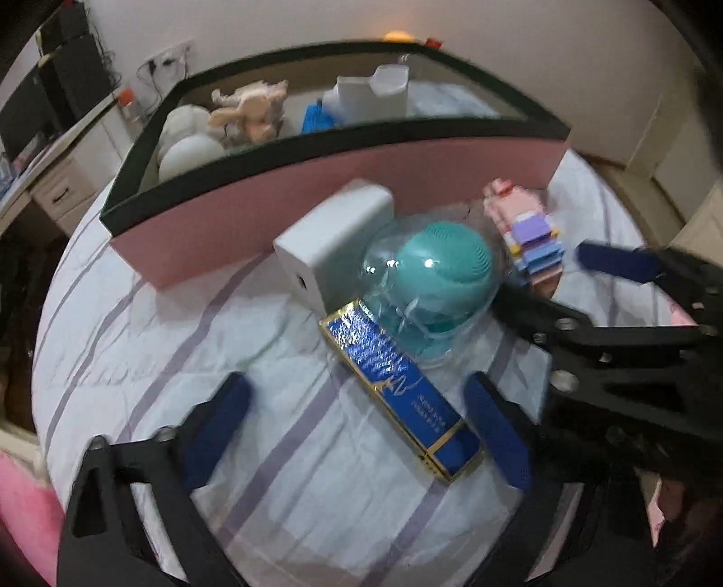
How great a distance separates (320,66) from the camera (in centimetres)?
22.5

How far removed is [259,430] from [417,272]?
86 millimetres

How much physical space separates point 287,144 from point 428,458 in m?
0.128

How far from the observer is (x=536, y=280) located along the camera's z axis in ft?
0.314

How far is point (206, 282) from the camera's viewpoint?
0.128 metres

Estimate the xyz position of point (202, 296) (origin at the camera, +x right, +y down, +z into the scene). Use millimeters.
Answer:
(-76, 0, 124)

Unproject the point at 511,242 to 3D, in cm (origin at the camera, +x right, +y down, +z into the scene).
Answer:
(6.3, -2.2, 9.8)

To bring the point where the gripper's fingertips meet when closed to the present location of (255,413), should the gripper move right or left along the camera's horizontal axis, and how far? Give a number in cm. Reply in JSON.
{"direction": "left", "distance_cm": 3.9}

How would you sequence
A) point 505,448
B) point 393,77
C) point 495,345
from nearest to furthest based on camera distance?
point 505,448 → point 495,345 → point 393,77

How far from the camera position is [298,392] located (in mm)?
104

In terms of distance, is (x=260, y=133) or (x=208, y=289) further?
(x=260, y=133)

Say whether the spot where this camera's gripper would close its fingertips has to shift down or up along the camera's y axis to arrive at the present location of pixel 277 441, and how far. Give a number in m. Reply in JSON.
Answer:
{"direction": "down", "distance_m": 0.020}

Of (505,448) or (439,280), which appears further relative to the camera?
(439,280)

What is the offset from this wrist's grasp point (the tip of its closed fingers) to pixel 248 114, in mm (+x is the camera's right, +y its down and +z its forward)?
(-64, -146, 3)

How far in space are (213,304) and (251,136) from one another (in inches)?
4.32

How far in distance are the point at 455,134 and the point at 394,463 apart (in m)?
0.147

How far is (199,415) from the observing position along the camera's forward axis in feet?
0.241

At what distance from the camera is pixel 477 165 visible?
0.436 feet

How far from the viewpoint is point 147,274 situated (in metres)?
0.117

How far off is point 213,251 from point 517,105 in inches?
9.25

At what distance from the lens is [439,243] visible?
10.8 centimetres

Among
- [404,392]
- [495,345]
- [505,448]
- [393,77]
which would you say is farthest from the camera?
[393,77]

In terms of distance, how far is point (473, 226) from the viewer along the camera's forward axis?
14.5 centimetres

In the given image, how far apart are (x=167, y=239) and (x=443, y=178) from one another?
143mm

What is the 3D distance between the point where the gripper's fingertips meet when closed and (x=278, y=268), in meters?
0.061

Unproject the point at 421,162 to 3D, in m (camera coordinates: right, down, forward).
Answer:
(0.032, -0.066, 0.122)
